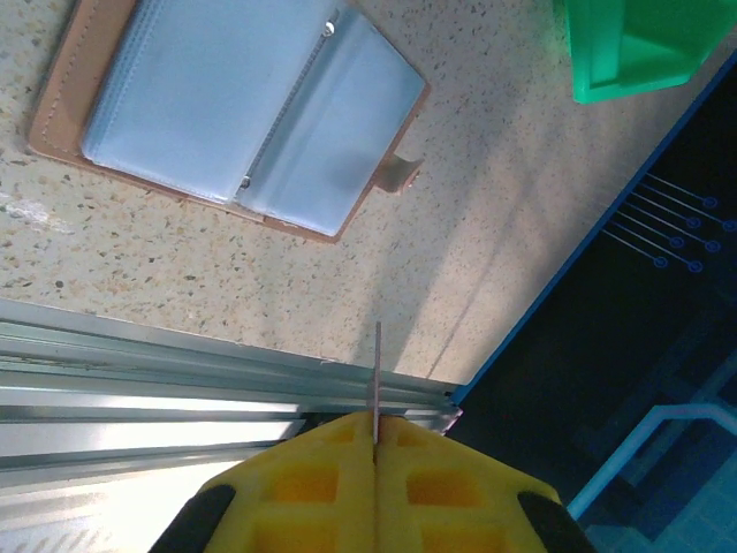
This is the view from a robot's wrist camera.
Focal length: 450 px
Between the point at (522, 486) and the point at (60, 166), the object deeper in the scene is the point at (60, 166).
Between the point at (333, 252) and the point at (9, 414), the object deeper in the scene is the point at (333, 252).
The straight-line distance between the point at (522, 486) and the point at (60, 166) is 16.8 cm.
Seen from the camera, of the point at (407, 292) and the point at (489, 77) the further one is the point at (407, 292).
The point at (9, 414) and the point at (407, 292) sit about 26.2 cm from each other.
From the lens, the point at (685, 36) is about 29.2 cm away.
